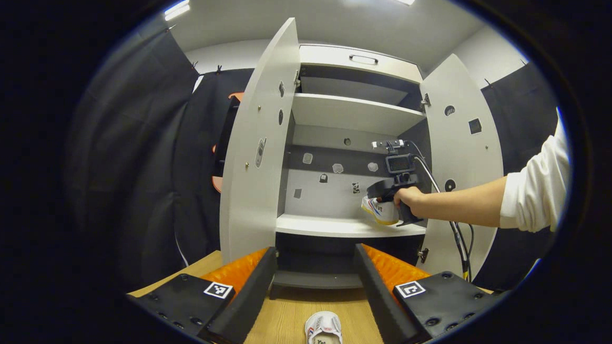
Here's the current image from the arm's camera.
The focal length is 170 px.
Who is nearer to the camera, pixel (443, 230) or pixel (212, 204)?
A: pixel (212, 204) B: pixel (443, 230)

B

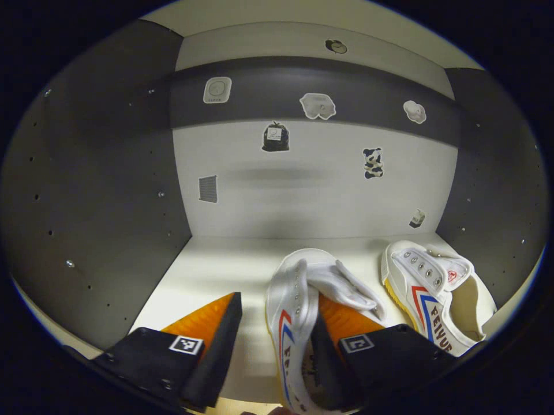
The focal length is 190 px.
Who is nearer to the camera, pixel (276, 340) or pixel (281, 206)?
A: pixel (281, 206) B: pixel (276, 340)

B

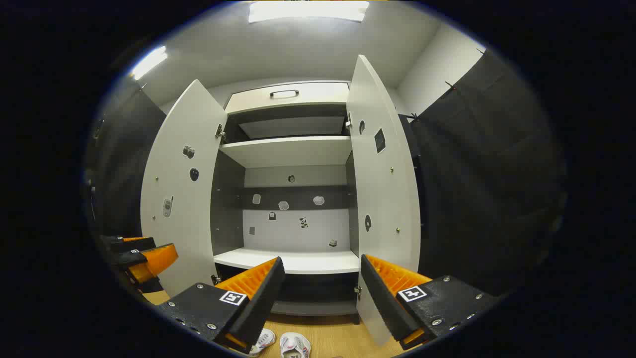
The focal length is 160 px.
Who is nearer to the camera, pixel (400, 189) or pixel (282, 96)?
A: pixel (282, 96) B: pixel (400, 189)

B

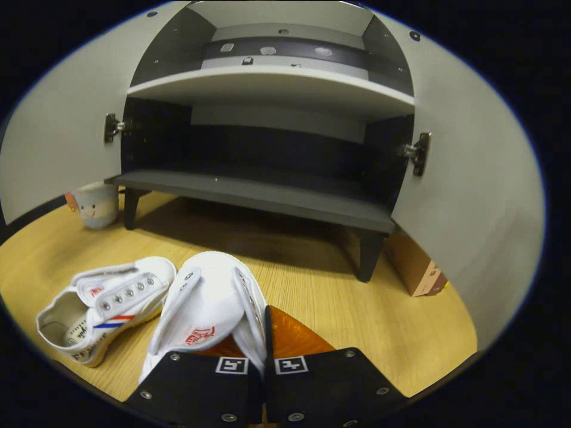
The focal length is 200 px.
Who is nearer to the camera, pixel (216, 354) or pixel (415, 183)?
A: pixel (216, 354) B: pixel (415, 183)

A

